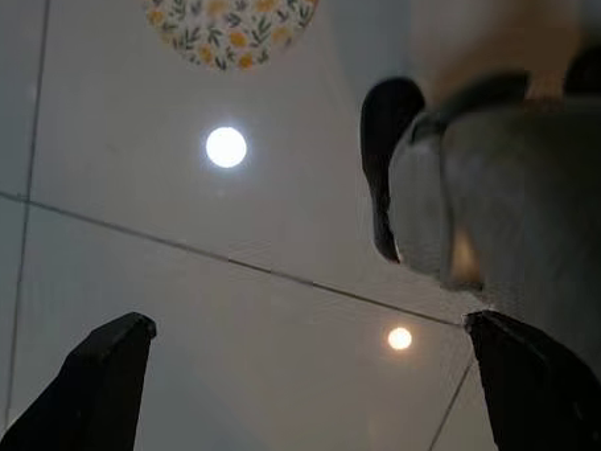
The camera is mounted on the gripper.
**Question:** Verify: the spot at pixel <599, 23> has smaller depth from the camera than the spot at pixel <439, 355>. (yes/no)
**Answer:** Yes.

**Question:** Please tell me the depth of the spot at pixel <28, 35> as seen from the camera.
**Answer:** 23.3in.

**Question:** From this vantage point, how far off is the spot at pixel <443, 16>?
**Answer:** 22.6in.

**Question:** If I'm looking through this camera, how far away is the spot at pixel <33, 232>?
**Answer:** 25.6in.

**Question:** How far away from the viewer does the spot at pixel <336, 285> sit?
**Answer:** 25.8in.

